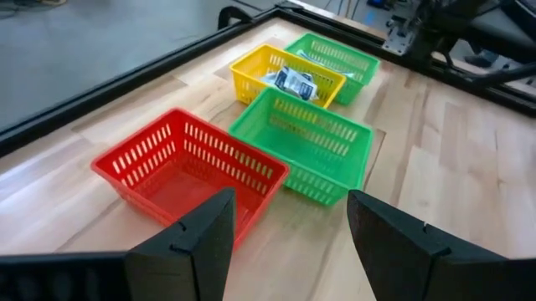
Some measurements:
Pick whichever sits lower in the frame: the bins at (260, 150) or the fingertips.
The fingertips.
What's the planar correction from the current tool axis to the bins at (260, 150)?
Left by 2.1 cm, down by 4.4 cm.
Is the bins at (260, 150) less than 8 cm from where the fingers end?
No.
